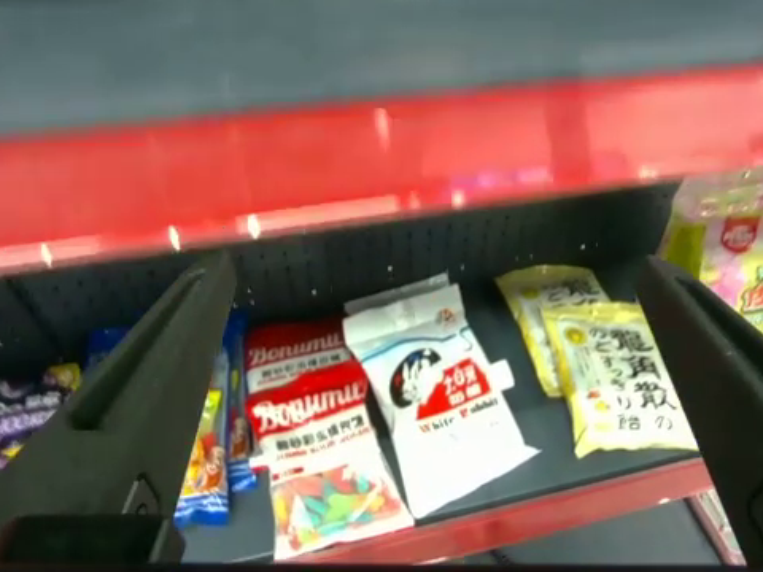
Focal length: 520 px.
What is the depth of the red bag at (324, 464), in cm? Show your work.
Physical span ~ 16.8 cm
Edges: (301, 375), (344, 541)
Apparent span = sqrt((344 - 301)**2 + (541 - 375)**2) = 171 px
Depth = focal length * physical span / apparent span = 520 * 16.8 / 171 = 51.1 cm
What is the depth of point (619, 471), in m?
0.528
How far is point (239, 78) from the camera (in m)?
0.191
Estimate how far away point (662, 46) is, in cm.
20.3
